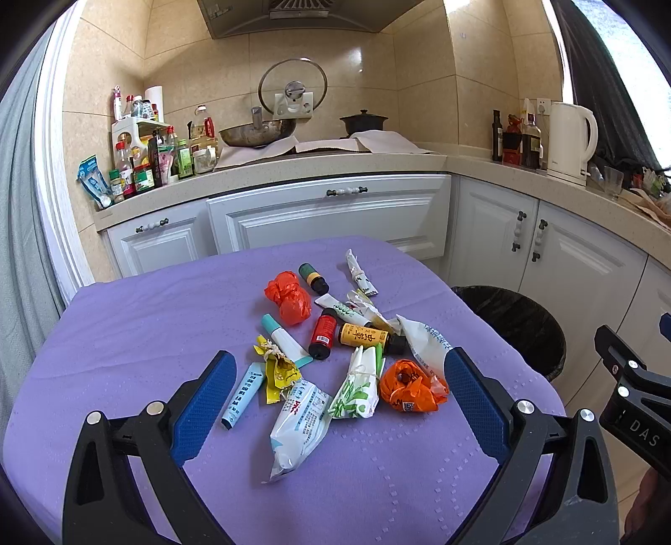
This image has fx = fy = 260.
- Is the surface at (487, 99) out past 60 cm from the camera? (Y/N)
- Y
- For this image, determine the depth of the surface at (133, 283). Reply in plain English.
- Somewhere near 42.7 cm.
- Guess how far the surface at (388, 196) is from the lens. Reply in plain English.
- The camera is 75.9 cm from the surface at (388, 196).
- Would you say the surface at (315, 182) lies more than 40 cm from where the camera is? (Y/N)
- Y
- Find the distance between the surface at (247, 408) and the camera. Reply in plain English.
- 20.9 cm, roughly.
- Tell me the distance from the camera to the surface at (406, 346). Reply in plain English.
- Roughly 26.9 cm.
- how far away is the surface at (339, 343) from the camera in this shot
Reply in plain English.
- The surface at (339, 343) sits about 28.4 cm away.
